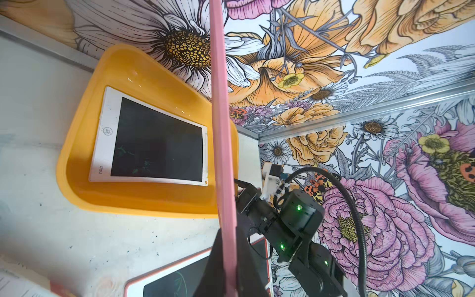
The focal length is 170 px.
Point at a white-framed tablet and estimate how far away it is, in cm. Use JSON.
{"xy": [151, 146], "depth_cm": 33.5}
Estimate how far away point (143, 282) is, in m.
0.290
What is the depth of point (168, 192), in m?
0.350
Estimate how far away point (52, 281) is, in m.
0.208
